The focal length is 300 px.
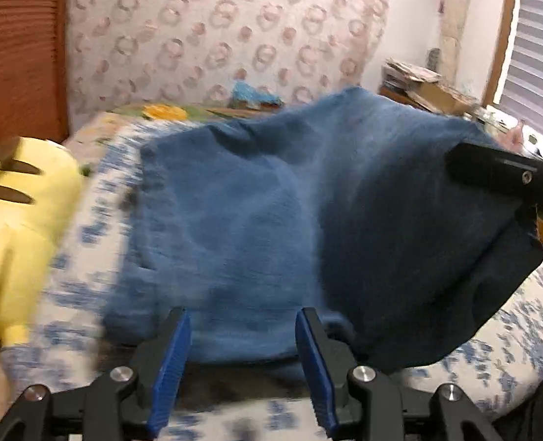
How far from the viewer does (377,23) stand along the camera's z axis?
183.5 centimetres

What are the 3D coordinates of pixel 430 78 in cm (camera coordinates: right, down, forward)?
(117.5, -104.2, 181.4)

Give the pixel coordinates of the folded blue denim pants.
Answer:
[272,218]

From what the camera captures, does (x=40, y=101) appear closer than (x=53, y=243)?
No

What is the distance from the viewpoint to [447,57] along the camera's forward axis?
1.73 m

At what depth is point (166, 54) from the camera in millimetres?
1720

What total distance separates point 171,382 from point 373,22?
2477 mm

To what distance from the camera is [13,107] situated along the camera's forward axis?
0.59 m

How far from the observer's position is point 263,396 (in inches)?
5.87

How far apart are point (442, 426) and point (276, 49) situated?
7.282 ft

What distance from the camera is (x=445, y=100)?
5.333ft

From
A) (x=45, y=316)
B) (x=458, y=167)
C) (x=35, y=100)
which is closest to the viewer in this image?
(x=458, y=167)

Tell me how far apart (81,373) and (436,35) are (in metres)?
2.92

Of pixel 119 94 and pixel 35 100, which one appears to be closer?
pixel 35 100

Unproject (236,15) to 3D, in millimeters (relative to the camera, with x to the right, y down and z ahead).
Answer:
(-202, -1381, 1682)

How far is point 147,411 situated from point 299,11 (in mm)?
2267

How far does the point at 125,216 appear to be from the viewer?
0.25m

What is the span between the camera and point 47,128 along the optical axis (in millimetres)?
840
